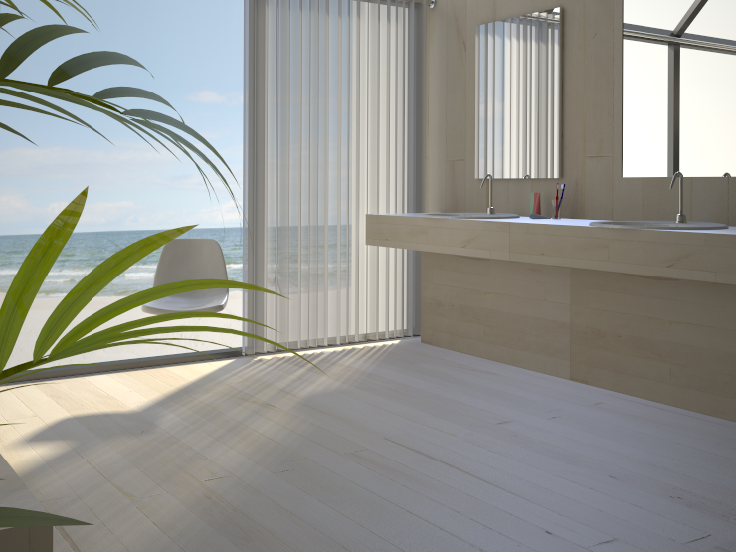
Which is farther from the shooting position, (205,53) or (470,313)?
(205,53)

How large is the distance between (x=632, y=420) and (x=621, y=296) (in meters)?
0.64

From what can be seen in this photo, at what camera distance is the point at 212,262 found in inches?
171

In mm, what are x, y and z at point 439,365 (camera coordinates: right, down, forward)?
(372, 463, 4661)

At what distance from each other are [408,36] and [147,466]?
124 inches

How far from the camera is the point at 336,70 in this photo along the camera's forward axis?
4.91m

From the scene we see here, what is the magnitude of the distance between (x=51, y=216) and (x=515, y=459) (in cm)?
1233

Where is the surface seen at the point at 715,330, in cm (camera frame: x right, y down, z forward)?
(142, 22, 362)

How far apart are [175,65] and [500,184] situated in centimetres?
1082

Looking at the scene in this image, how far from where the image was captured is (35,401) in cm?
389

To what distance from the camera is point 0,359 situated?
0.59 meters

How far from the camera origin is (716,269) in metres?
3.13

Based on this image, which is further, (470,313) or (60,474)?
(470,313)

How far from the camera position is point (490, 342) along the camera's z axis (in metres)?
4.79

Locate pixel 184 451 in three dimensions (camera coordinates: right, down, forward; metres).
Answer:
(-0.65, 0.61, 3.19)

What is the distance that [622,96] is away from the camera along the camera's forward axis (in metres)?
4.09

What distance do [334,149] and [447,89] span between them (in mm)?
801

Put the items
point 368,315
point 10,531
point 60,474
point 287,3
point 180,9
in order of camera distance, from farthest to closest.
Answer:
point 180,9
point 368,315
point 287,3
point 60,474
point 10,531

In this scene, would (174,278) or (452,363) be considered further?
(452,363)

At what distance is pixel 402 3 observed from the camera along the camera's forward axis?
5109 millimetres

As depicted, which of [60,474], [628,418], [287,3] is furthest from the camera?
[287,3]

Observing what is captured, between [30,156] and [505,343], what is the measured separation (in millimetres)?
11136

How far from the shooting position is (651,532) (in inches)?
97.1
